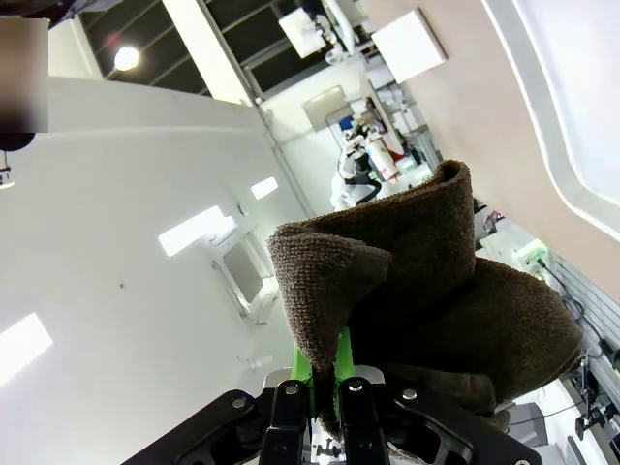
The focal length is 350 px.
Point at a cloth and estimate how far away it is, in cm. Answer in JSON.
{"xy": [386, 268], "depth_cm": 11.8}
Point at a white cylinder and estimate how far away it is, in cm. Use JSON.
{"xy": [380, 155], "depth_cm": 88.5}
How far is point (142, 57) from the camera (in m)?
5.44
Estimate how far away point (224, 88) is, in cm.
571.4
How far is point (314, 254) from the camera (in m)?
0.11
